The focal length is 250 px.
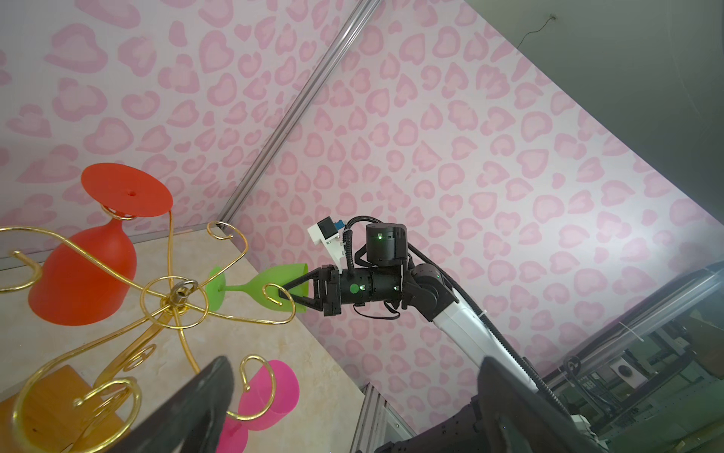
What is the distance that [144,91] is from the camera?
1.436 feet

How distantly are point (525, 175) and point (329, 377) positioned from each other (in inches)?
29.73

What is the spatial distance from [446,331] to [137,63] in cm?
63.4

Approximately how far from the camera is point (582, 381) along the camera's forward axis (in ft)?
2.103

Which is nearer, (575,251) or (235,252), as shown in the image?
(575,251)

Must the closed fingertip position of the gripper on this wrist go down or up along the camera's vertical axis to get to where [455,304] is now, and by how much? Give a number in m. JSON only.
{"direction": "down", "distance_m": 0.063}

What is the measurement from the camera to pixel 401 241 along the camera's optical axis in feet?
1.366

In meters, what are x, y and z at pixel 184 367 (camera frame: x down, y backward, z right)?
(0.262, -0.502, -0.332)

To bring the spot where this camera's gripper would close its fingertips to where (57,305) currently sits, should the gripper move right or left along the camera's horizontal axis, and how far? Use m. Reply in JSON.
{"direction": "left", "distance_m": 0.320}

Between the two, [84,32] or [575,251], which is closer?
[84,32]

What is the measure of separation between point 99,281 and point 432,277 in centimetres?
42.9

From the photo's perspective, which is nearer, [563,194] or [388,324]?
[563,194]

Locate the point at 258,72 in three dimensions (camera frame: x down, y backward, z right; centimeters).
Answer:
(-33.7, -59.3, -21.9)

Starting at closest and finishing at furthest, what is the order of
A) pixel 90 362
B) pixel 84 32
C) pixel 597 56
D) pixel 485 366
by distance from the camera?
pixel 485 366
pixel 84 32
pixel 90 362
pixel 597 56

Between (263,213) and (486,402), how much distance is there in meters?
0.871

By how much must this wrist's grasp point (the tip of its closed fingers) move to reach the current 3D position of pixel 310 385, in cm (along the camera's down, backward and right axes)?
(34.6, -58.1, -11.0)

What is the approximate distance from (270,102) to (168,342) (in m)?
0.582

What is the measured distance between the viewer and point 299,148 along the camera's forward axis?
81.1 cm

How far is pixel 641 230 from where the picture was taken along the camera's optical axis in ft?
2.018

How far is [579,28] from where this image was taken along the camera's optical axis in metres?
1.758

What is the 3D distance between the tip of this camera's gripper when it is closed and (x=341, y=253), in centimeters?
34.0

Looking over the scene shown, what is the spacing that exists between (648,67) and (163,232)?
2784 mm

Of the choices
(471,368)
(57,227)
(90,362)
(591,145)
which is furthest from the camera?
(471,368)

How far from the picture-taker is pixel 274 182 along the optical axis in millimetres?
850

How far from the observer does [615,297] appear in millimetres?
643

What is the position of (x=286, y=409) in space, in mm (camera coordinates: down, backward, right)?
(280, -415, -108)

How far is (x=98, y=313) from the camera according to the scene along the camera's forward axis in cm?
30.1
